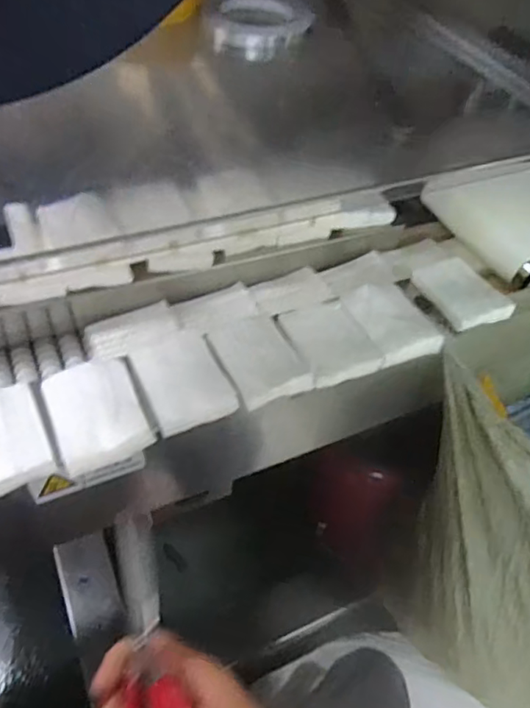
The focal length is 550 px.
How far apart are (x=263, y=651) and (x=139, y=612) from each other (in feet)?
3.377

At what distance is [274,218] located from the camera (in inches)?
27.03

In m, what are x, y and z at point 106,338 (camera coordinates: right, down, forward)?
(-0.182, -0.018, 0.632)

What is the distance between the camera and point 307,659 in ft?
4.039

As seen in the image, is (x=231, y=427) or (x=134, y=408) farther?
(x=231, y=427)

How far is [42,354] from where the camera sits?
0.646 m

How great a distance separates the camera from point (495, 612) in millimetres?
844

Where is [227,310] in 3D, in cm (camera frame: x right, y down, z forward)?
(-4.6, -5.3, 67.3)

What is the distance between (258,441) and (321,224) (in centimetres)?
47.3

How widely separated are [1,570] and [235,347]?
924 mm

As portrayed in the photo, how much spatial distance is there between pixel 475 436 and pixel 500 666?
1.611 feet

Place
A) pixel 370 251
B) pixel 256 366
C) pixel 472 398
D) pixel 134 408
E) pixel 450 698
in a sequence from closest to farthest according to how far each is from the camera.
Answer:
pixel 134 408
pixel 256 366
pixel 472 398
pixel 370 251
pixel 450 698

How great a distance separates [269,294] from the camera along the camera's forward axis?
702mm

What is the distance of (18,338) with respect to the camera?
0.657 metres

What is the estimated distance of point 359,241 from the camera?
75.8cm

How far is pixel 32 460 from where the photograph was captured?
0.452 meters

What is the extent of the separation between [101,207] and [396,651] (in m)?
1.107

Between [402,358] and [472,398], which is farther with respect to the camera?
[472,398]

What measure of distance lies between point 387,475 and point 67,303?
86.4 cm

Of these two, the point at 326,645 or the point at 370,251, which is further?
the point at 326,645

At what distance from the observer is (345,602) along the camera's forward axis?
125.9 cm

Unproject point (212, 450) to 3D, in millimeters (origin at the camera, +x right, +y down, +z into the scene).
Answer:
(-99, 183, 1038)

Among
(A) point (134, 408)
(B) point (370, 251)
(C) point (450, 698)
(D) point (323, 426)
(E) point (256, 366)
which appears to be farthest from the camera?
(C) point (450, 698)
